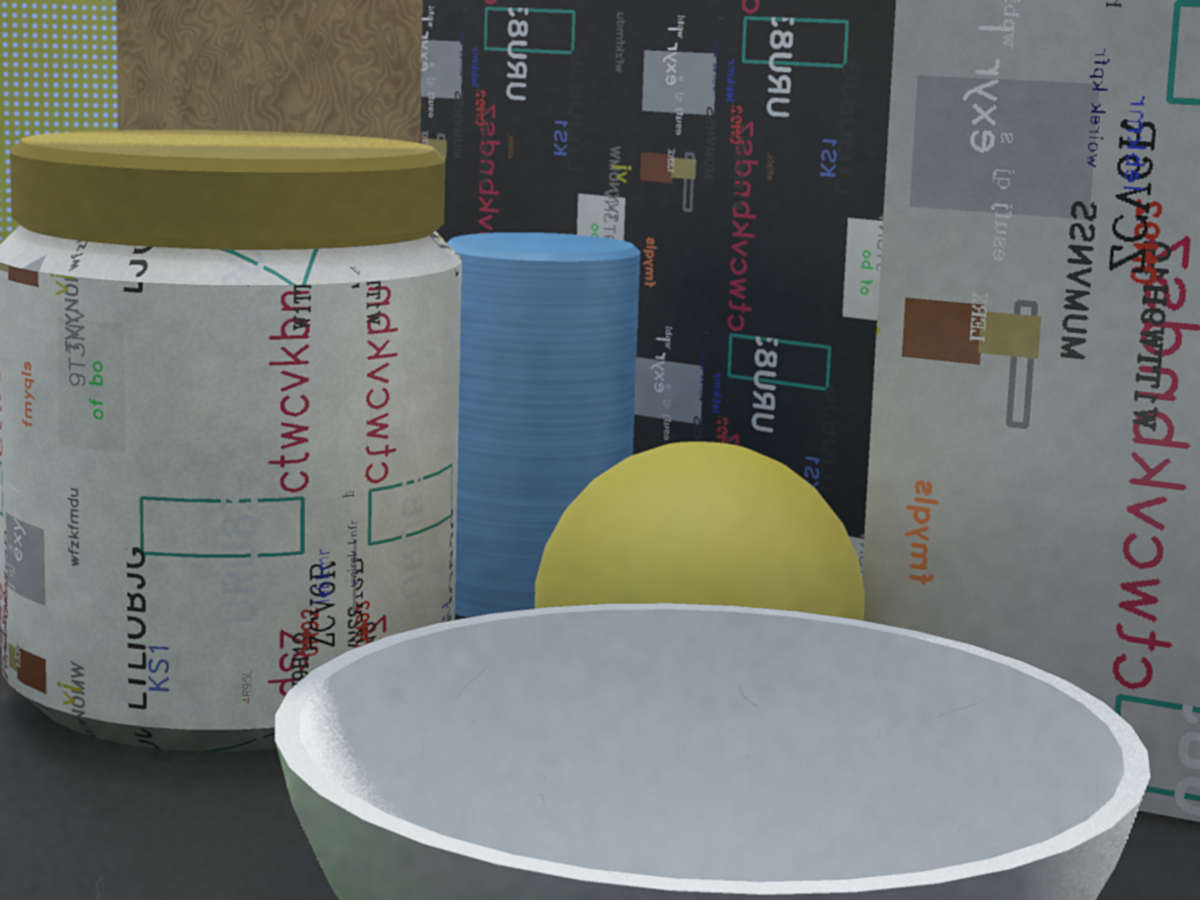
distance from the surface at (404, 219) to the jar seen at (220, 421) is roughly 4.8 cm
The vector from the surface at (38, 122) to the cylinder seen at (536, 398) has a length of 256.0 cm.
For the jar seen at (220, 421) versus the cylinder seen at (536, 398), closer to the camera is the jar.
